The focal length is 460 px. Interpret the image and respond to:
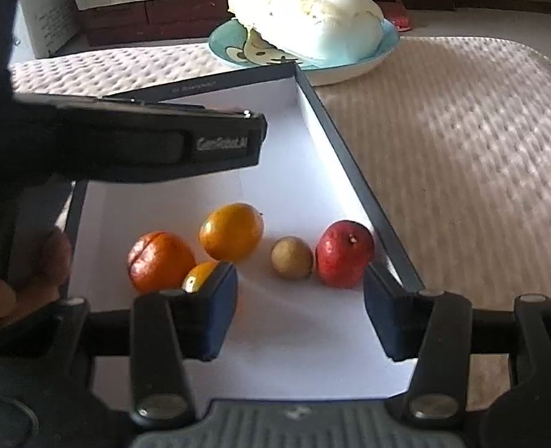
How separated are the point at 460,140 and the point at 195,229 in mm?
219

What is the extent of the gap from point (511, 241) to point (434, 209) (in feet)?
0.186

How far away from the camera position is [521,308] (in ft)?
0.273

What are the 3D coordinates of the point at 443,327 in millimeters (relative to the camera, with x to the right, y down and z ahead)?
(31, 20, 81)

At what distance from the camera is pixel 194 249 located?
0.290m

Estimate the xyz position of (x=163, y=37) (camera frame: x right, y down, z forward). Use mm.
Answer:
(-483, -776, 1811)

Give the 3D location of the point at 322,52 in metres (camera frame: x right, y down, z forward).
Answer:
(0.044, -0.163, 0.417)

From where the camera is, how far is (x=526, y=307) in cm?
8.3

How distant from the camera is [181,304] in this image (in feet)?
0.324

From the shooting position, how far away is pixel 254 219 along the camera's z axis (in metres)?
0.266

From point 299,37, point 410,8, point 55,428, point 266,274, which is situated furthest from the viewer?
point 410,8

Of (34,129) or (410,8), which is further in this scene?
(410,8)

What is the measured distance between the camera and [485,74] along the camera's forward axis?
1.431 feet

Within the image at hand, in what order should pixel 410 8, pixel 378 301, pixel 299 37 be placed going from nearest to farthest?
pixel 378 301 → pixel 299 37 → pixel 410 8

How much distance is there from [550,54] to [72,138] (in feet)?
6.785

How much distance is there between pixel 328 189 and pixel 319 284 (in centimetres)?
8.6

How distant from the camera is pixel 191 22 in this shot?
175.3 cm

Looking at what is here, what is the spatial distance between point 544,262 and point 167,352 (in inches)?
9.93

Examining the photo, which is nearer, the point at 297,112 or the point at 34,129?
the point at 34,129

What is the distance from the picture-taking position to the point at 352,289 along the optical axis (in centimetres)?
25.5

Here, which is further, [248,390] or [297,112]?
[297,112]

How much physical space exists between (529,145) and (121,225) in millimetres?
322

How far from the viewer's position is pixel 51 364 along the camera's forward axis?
0.215 feet
